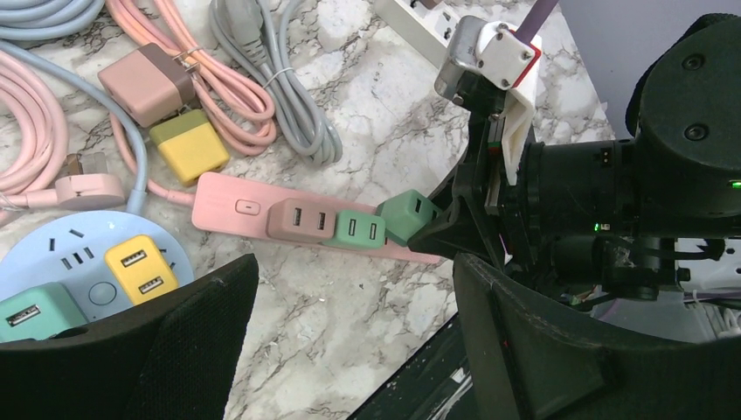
the pink power strip approach depth from the jaw tips: 11.2 centimetres
distance, fingertips to the brown adapter located at (148,83): 21.2 centimetres
fingers to the green plug located at (407,210) forward along the gripper's pointing direction: 10.8 centimetres
the green plug located at (407,210) L-R distance from jaws: Right 3.4 centimetres
the pink power strip offset from gripper (L/R): Left 9.7 centimetres
